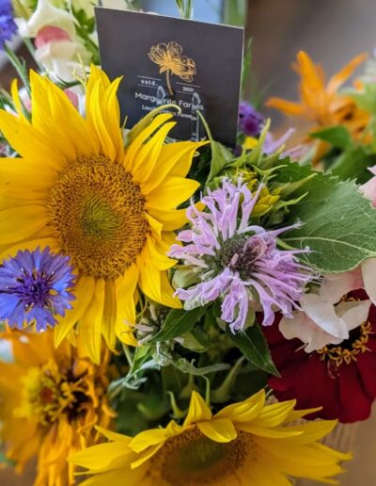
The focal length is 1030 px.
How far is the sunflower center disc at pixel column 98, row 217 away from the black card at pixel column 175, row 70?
7cm
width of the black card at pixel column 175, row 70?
6cm
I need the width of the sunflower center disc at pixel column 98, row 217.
5cm
